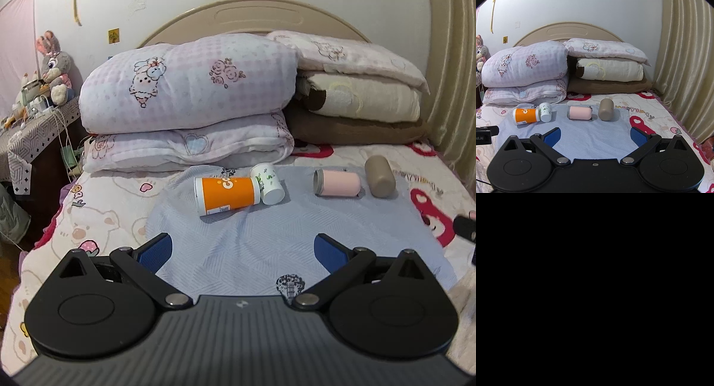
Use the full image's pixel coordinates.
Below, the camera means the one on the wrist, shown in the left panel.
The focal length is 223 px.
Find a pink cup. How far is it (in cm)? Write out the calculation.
Position in the image: (338, 182)
Endpoints: (337, 197), (339, 170)
Apparent span = √((339 - 337)² + (197 - 170)²) = 27 px
True span ≈ 6.2 cm
Depth = focal length × true span / apparent span = 223 × 6.2 / 27 = 51.2 cm
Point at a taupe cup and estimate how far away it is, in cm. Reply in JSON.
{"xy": [380, 175], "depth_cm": 47.2}
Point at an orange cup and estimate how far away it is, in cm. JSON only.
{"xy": [225, 194], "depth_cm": 45.2}
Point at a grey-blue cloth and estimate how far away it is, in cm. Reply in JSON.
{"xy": [262, 243], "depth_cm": 41.9}
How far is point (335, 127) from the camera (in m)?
0.68
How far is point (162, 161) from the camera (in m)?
0.61
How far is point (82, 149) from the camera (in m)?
1.07
